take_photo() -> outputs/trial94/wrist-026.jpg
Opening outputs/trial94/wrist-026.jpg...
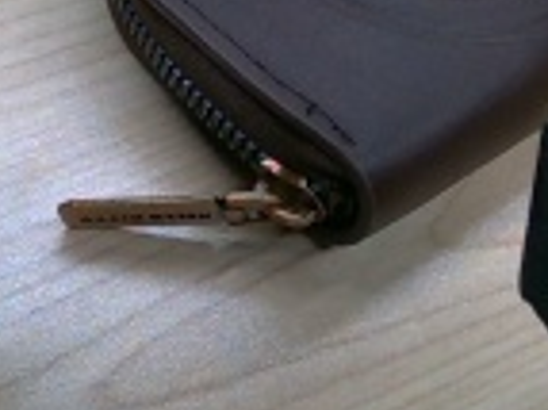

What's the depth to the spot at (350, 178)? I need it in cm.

11.8

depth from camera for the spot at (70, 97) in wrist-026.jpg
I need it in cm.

13.9

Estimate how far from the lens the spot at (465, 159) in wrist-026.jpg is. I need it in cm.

12.8

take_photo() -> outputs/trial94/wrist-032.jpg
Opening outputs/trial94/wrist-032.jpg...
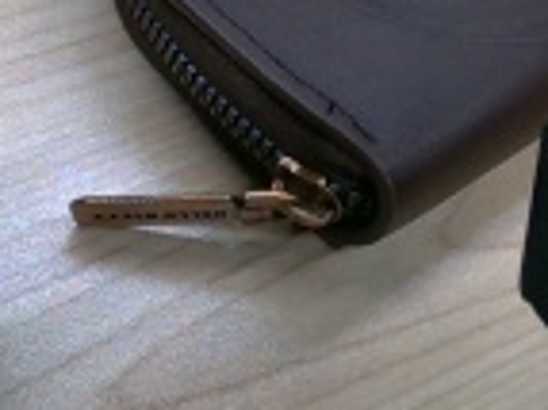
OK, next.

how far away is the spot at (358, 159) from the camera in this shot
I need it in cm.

11.7

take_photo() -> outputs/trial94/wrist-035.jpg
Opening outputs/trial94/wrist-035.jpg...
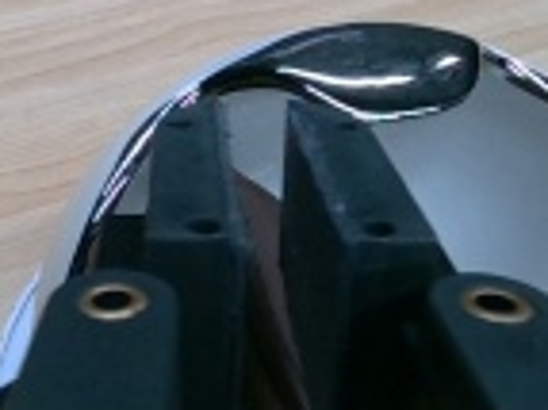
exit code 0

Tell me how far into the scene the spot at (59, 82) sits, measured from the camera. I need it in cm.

30.2

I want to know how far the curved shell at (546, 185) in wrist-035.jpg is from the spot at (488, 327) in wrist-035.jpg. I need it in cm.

12.4

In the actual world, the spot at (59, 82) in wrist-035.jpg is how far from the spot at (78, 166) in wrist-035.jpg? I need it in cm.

4.2

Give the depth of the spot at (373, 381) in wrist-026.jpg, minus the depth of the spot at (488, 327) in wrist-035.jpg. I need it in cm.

5.9

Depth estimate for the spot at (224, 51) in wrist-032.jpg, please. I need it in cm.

12.1

